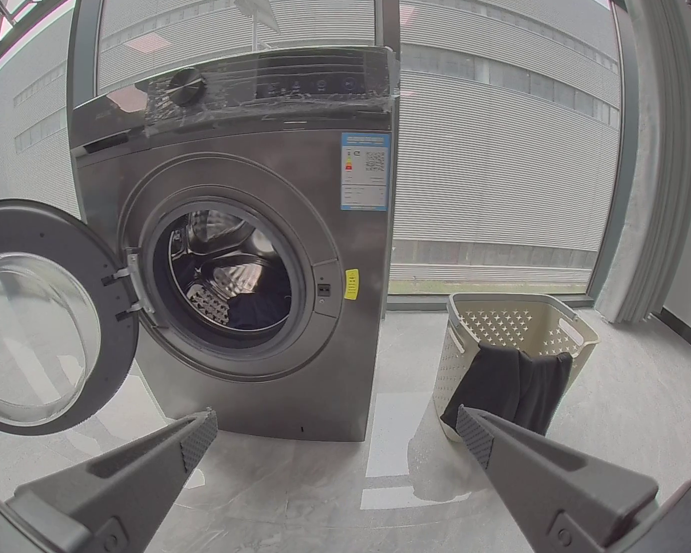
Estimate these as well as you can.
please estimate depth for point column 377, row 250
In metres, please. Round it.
It's about 0.40 meters away.
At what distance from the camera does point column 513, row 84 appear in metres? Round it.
The camera is 0.92 meters from point column 513, row 84.
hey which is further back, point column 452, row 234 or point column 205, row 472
Point column 452, row 234 is the more distant one.
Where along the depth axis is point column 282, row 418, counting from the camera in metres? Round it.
Somewhere near 0.57 meters.
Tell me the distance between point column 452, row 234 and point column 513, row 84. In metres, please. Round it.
It's about 0.79 meters.
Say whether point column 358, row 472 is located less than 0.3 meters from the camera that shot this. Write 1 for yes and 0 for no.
0
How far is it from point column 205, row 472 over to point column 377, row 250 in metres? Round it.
Looks like 0.68 meters.
